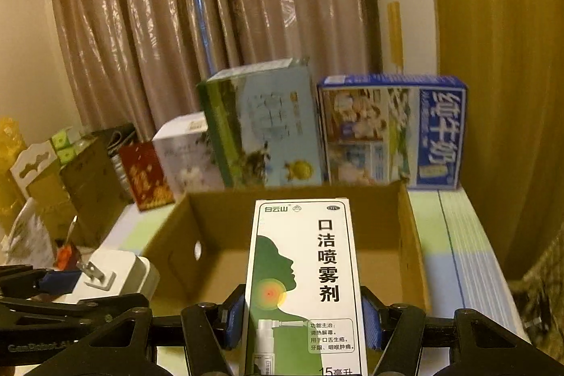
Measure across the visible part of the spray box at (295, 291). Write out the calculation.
True size ≈ 4.9 cm
Endpoints: (246, 293), (359, 290)
Size in the image = √((359 - 246)² + (293 - 290)²) = 113 px
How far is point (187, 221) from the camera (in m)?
0.455
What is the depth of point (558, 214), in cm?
70.5
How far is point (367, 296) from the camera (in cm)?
12.0
